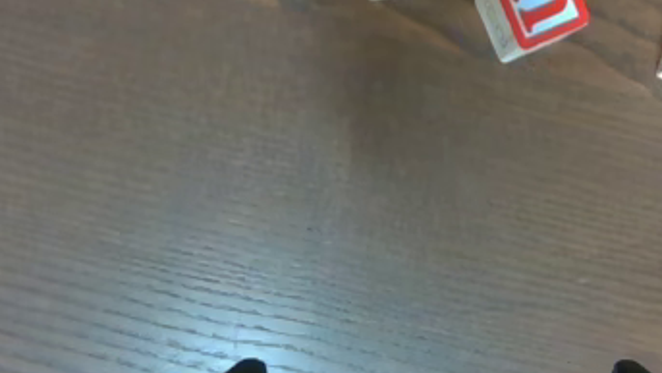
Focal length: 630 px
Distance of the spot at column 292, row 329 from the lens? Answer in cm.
25.9 cm.
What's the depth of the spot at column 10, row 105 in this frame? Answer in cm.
25.7 cm.
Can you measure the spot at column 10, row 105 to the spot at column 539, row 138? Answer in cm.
20.7 cm.
